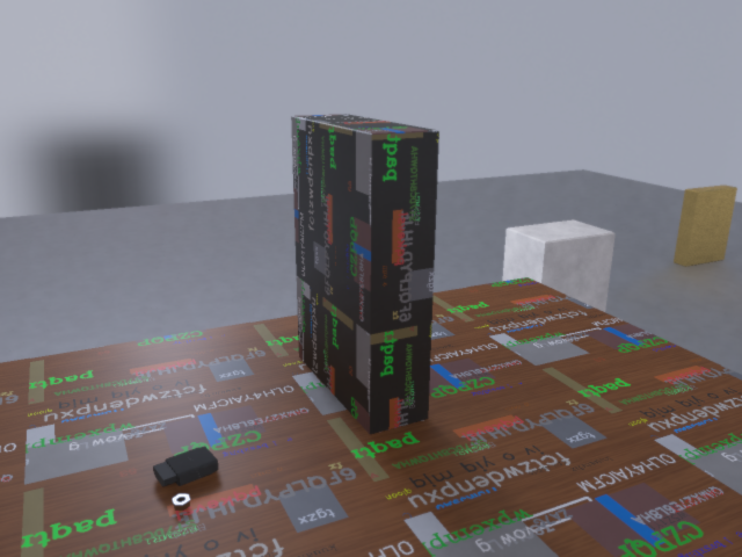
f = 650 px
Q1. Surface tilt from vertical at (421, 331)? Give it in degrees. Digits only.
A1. 0

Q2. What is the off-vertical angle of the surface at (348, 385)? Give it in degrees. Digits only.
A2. 0

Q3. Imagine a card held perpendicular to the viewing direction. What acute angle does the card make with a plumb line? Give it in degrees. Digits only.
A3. 19

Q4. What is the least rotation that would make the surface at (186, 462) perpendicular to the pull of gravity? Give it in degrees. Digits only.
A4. 0

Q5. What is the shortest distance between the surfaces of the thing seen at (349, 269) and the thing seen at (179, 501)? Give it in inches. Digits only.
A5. 6

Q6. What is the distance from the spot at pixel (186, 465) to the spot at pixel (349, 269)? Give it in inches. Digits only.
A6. 7

